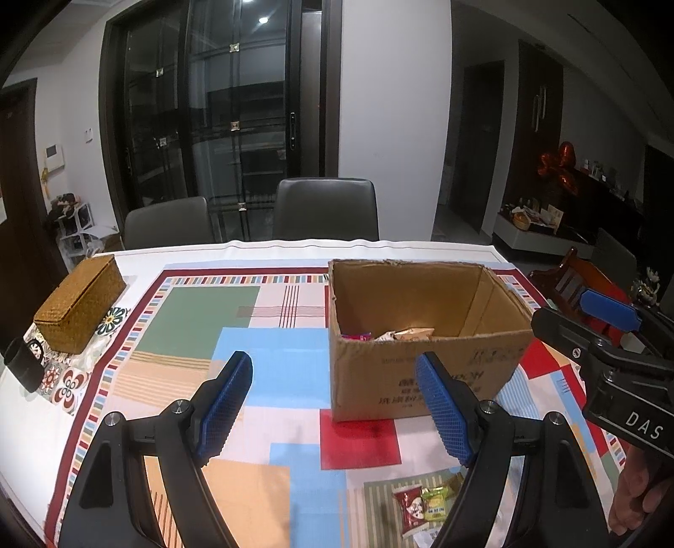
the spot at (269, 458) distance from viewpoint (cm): 25.2
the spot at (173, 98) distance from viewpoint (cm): 102.2
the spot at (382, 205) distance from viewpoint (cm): 138.8
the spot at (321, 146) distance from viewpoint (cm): 122.8
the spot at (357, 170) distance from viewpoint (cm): 126.9
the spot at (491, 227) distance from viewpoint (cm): 233.0
